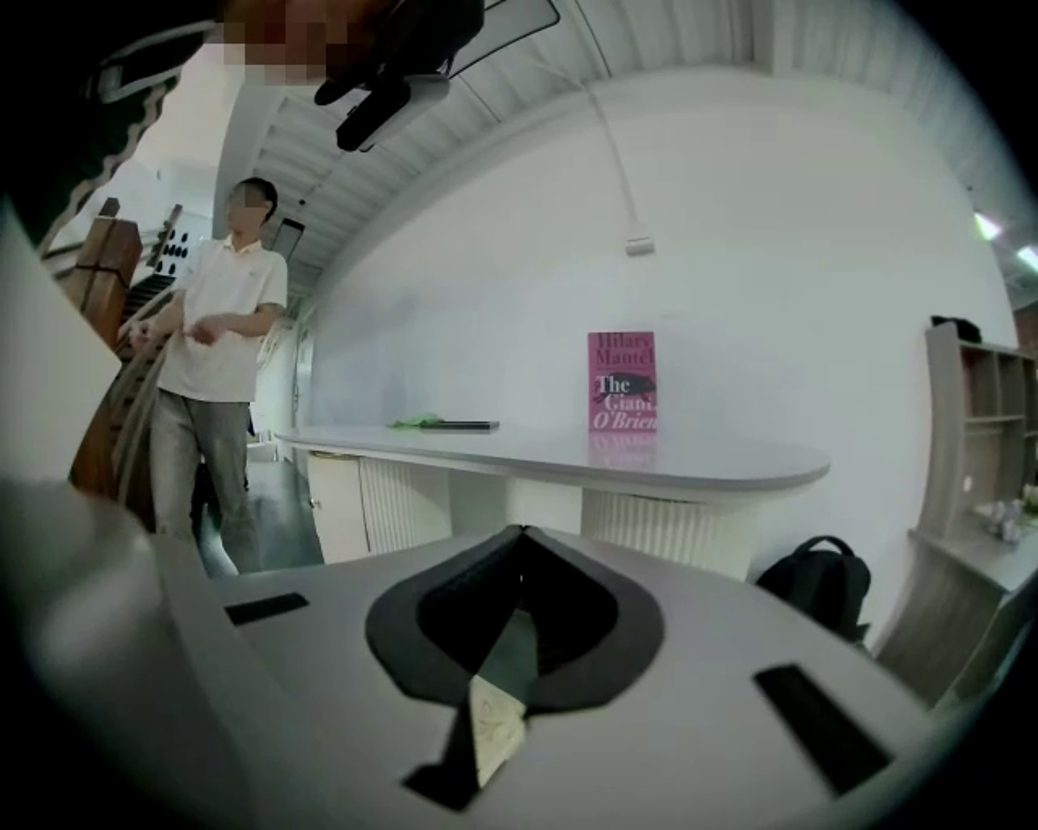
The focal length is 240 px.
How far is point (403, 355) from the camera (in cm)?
115.9
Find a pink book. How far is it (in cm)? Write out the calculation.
Position in the image: (621, 381)
Edge pixels: (589, 383), (656, 381)
Apparent size = sqrt((656 - 589)**2 + (383 - 381)**2) = 67 px
Actual size ~ 15.2 cm
Distance = focal length * actual size / apparent size = 240 * 15.2 / 67 = 54.4 cm
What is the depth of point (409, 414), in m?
1.108
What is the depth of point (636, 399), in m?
0.520
